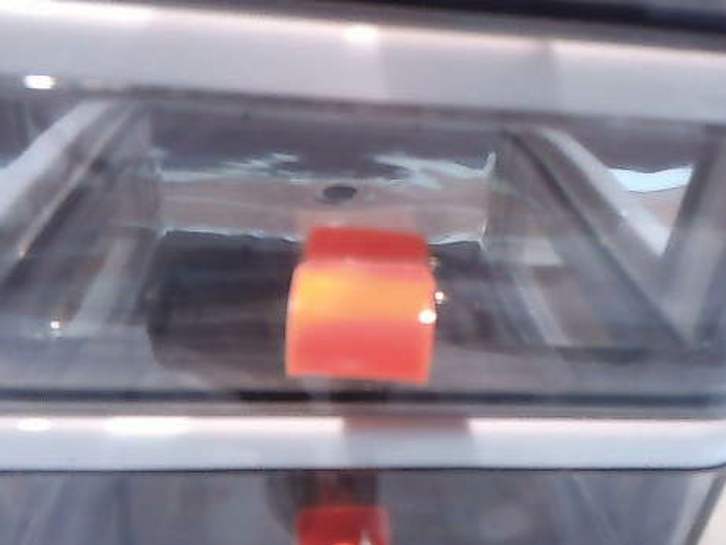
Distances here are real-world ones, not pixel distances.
how far apart the spot at pixel column 715, row 98 and the spot at pixel column 407, row 429
A rough figure will do. Tell me briefly.

roughly 3 inches

Could you tell me how far apart the spot at pixel column 657, row 32 and the spot at pixel column 503, row 21 really are? A rough figure will do. Tell me briefly.

About 1 inch apart.

The spot at pixel column 125, row 413 from the spot at pixel column 443, row 443, distance? A rough figure will do. Tell me briefly.

Straight line: 2 inches.

distance from camera to the spot at pixel column 503, row 21? A rough figure will do. Tell me briefly.

It's roughly 4 inches from the lens.

Camera-to-spot at pixel column 657, row 32 range? A rough figure will do. Tell me briefly.

I'd say 4 inches.

